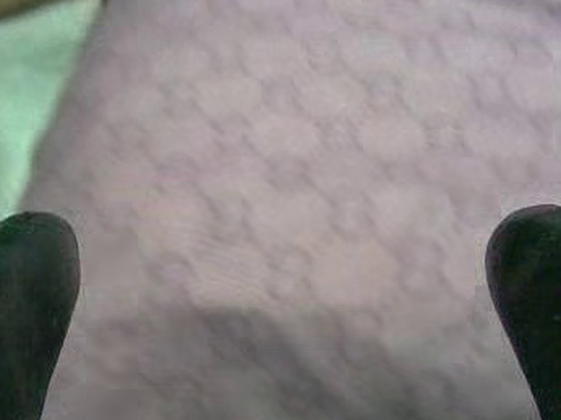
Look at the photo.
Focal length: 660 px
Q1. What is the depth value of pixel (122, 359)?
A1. ~16.9 centimetres.

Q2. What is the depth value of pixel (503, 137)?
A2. ~19.8 centimetres.

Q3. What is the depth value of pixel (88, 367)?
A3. ~17.1 centimetres.

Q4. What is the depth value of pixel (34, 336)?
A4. ~8.2 centimetres.

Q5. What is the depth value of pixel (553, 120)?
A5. ~20.3 centimetres.

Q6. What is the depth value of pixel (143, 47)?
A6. ~23.5 centimetres.

